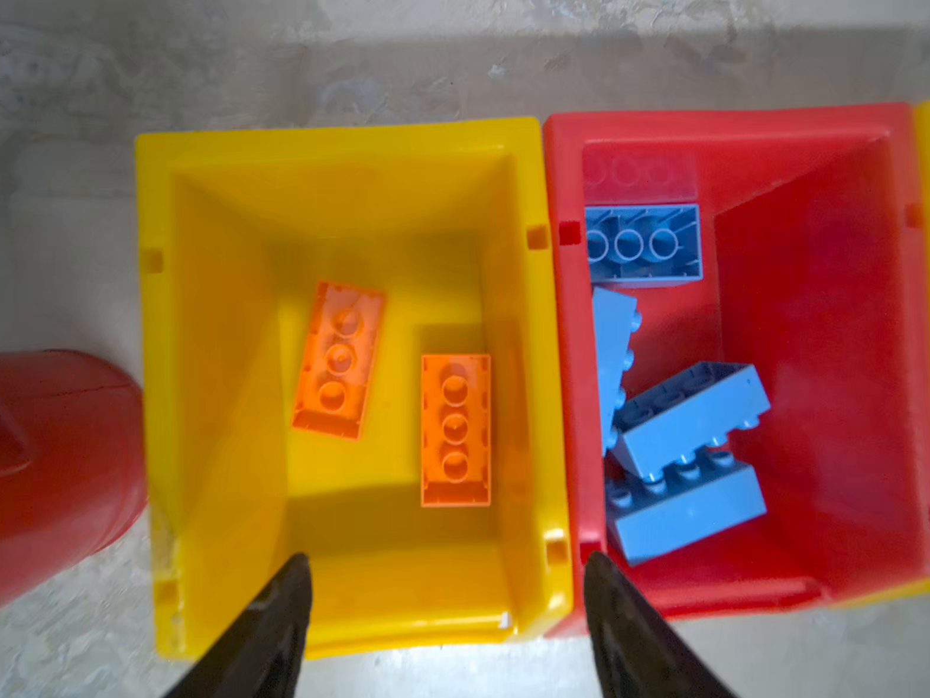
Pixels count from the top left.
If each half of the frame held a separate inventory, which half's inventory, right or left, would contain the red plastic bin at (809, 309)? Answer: right
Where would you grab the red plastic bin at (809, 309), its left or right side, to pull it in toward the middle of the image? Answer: left
